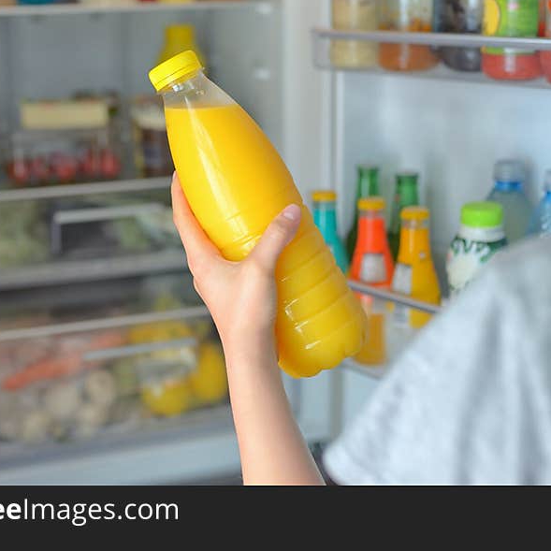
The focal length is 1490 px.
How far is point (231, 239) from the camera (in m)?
1.17
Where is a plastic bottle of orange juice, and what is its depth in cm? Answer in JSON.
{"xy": [245, 211], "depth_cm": 117.2}
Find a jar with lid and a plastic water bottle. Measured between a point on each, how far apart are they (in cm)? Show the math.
Jar with lid: pixel (408, 12), depth ≈ 156.1 cm
Plastic water bottle: pixel (512, 197), depth ≈ 154.9 cm
Offset in the image plane ≈ 22.2 cm
Depth offset = 156.1 - 154.9 = 1.2 cm
Straight-line distance = sqrt(offset in the image plane^2 + depth offset^2) = sqrt(22.2^2 + 1.2^2) = 22.2 cm
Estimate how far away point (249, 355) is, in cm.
105.0
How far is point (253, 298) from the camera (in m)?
1.06
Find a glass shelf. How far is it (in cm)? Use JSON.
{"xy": [85, 9], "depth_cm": 183.7}
